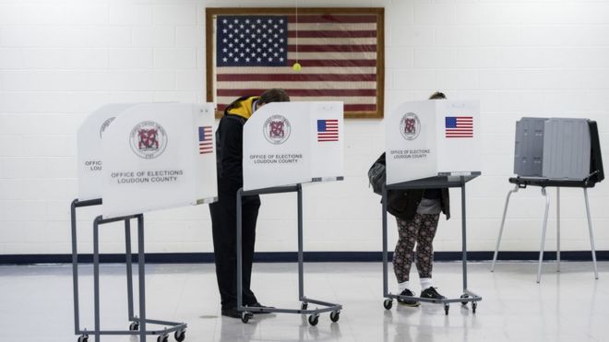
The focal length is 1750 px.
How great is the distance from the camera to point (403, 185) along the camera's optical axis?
9.87 m

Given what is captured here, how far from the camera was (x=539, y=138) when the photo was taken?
13.0 meters

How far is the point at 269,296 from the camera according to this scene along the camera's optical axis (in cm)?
1139

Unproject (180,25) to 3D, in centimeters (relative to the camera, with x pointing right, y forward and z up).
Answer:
(-99, 1397, 117)

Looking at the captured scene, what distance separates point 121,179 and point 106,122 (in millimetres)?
1282

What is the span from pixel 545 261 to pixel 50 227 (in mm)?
4048

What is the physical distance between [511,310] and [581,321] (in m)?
0.67

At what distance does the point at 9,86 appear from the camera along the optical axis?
13.9m

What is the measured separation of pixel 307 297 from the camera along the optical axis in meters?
11.3

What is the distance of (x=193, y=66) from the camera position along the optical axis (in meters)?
14.0

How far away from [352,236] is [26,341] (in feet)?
18.7

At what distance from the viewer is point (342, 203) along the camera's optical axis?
14.2m

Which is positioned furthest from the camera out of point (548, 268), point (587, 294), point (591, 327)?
point (548, 268)

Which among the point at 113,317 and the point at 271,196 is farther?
the point at 271,196

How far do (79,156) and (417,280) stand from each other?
4.79 m

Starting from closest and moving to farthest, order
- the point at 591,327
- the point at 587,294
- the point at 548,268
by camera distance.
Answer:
the point at 591,327 < the point at 587,294 < the point at 548,268

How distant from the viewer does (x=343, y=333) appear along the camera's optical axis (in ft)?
30.1

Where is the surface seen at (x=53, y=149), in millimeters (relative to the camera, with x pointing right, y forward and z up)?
(-2009, 14000, 170)

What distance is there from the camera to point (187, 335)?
9086 millimetres

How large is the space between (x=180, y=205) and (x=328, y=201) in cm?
680

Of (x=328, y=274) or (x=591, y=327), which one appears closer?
(x=591, y=327)

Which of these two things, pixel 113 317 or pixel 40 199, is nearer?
pixel 113 317

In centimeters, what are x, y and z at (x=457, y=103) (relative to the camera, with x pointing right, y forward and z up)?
(85, 977, 38)
